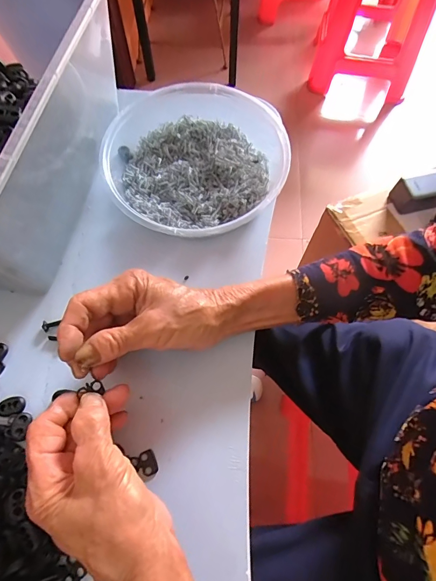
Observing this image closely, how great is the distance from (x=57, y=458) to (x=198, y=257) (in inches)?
8.38

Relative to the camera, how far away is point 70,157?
0.32 m

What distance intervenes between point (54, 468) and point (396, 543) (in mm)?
307

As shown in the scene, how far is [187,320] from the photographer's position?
0.848ft

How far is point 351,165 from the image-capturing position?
65.09 inches

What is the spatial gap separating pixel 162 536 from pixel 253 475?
2.591ft

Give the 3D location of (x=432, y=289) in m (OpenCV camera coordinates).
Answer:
(0.185, -0.001, 0.301)

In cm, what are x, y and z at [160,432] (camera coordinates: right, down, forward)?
(-4.8, 11.7, 28.8)

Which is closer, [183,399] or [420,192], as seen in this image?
[183,399]

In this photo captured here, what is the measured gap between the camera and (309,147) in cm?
148.1

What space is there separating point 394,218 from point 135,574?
2.237 ft

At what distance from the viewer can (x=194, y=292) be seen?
0.27 m

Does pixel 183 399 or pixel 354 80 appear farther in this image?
pixel 354 80

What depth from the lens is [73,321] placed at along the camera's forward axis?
0.25 meters

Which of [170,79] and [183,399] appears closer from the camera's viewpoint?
[183,399]

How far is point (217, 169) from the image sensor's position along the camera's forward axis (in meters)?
0.37

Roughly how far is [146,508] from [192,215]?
0.848 ft

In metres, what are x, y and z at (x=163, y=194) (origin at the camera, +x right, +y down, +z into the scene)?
(-0.058, -0.102, 0.373)

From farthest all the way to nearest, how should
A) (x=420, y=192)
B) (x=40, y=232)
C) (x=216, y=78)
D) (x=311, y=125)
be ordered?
(x=216, y=78) > (x=311, y=125) > (x=420, y=192) > (x=40, y=232)

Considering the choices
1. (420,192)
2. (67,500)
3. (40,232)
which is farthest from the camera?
(420,192)

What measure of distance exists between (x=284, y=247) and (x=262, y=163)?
32.43 inches

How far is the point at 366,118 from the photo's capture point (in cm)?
158.2

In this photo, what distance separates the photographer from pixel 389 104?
57.52 inches
